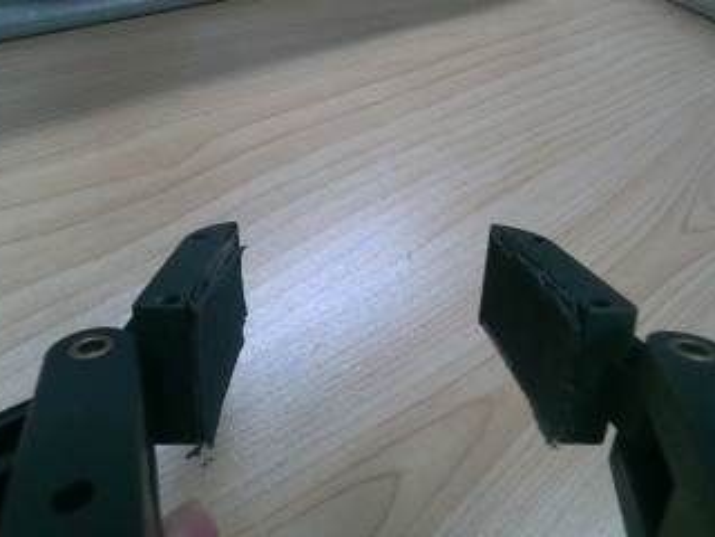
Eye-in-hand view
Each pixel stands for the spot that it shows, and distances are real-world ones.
| pixel x=418, y=253 to pixel x=242, y=133 dist | 0.079m |
| pixel x=52, y=298 distance from viewpoint | 0.130m |
| nearest pick (pixel x=394, y=139, pixel x=430, y=482) | Pixel x=430, y=482 |
| pixel x=244, y=128–pixel x=394, y=139 distance | 0.061m |
| real distance pixel x=52, y=298 to pixel x=430, y=482 | 0.117m |
| camera depth of pixel x=418, y=253 | 0.175m |
| pixel x=244, y=128 camera depth | 0.181m |
